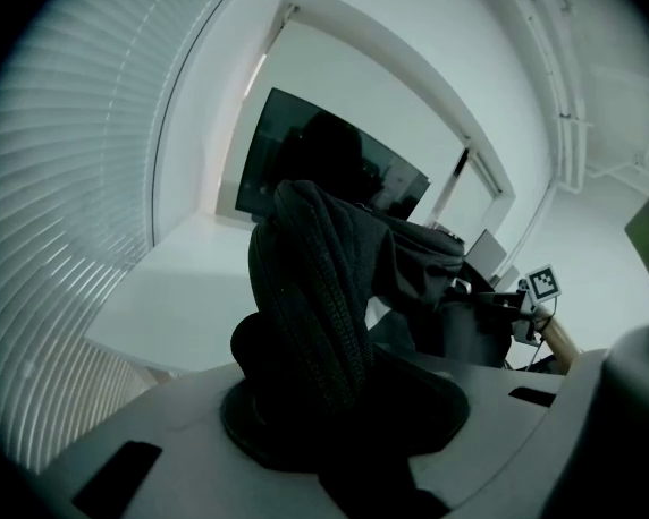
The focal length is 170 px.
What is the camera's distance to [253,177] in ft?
1.572

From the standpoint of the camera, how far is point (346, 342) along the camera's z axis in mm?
71

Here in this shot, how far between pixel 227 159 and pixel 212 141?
0.350ft

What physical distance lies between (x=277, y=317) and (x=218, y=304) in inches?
13.33

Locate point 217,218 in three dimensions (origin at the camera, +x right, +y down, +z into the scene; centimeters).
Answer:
(-42.6, -16.4, 61.7)

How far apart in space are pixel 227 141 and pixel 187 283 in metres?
0.629

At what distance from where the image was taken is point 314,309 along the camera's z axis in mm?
74

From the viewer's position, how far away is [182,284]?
32.5 cm

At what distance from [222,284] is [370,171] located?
1.826 feet

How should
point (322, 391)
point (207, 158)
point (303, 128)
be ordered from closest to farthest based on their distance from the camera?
point (322, 391)
point (303, 128)
point (207, 158)

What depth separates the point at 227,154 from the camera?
63.1cm

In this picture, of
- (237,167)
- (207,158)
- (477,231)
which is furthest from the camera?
(477,231)

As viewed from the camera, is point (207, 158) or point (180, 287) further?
point (207, 158)

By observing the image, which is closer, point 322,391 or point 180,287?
point 322,391

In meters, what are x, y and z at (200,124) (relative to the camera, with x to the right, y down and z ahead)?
(-0.431, -0.460, 0.427)

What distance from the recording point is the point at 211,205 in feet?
2.309

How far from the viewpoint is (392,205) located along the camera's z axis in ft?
2.034

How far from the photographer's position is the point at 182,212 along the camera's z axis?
504 millimetres

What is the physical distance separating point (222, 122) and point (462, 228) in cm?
190.5

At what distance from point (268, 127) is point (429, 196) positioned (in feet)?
3.517

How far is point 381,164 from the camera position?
0.522 m

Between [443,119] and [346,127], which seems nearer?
[346,127]

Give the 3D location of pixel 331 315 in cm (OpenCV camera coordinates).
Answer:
(0.3, 2.5, 7.2)
